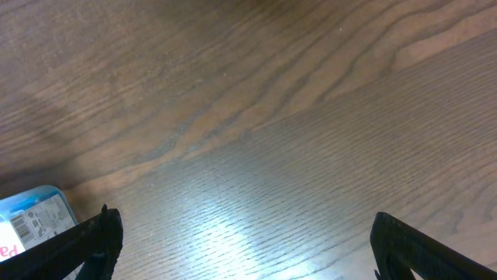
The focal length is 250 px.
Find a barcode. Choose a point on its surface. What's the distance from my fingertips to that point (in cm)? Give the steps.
Where the fingertips would meet: pixel (245, 231), depth: about 9.5 cm
Barcode: pixel (18, 222), depth: about 20.7 cm
Forward = object depth - fingertip depth = 20.7 - 9.5 = 11.2 cm
Right of the fingertips: about -18.8 cm
Down from the fingertips: about 3.4 cm
Total distance = sqrt(forward^2 + right^2 + down^2) = sqrt(11.2^2 + (-18.8)^2 + 3.4^2) = 22.1 cm
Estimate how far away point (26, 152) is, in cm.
25.6
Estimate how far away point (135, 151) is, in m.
0.254
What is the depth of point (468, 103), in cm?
24.0
